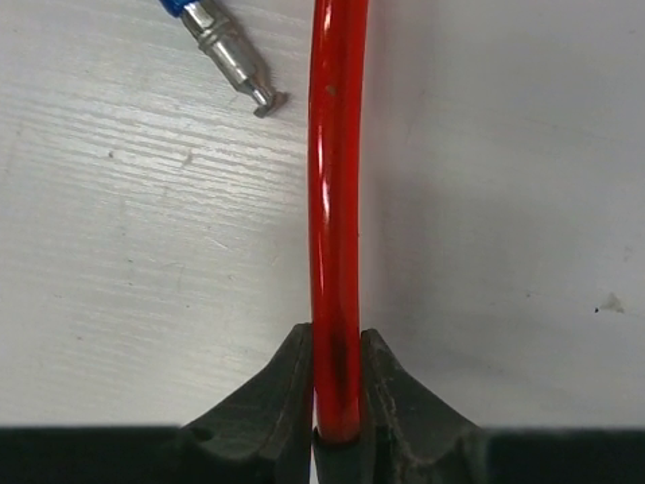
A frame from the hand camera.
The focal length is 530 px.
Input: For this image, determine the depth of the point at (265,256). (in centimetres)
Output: about 15.8 centimetres
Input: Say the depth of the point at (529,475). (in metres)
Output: about 0.031 metres
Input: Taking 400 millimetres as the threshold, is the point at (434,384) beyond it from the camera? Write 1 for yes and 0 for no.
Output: 0
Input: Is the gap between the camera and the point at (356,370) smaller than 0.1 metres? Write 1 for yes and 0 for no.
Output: 0
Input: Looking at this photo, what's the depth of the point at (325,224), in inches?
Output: about 5.1 inches
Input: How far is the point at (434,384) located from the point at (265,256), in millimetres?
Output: about 67 millimetres
